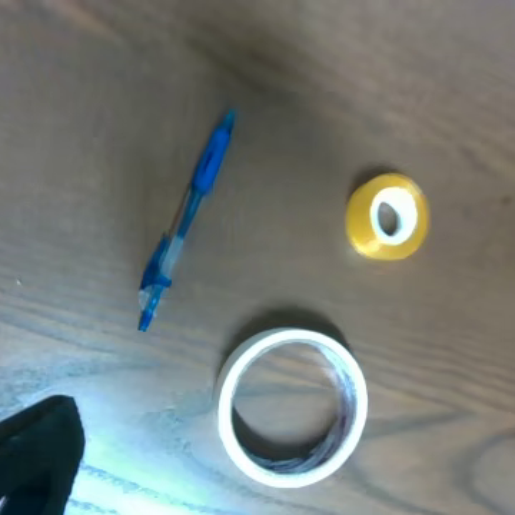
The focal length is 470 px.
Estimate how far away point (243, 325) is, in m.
0.290
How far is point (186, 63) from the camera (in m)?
0.291
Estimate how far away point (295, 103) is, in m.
0.312
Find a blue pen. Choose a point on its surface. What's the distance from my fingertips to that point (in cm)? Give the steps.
Where the fingertips would meet: pixel (295, 422), depth ≈ 9.5 cm
Blue pen: pixel (156, 279), depth ≈ 26.6 cm
Ahead = object depth − fingertip depth = 26.6 − 9.5 = 17.1 cm
Right of the fingertips ≈ -8.1 cm
Down from the fingertips ≈ -2.1 cm
Total distance = √(ahead² + right² + down²) = √(17.1² + (-8.1)² + (-2.1)²) = 19.0 cm
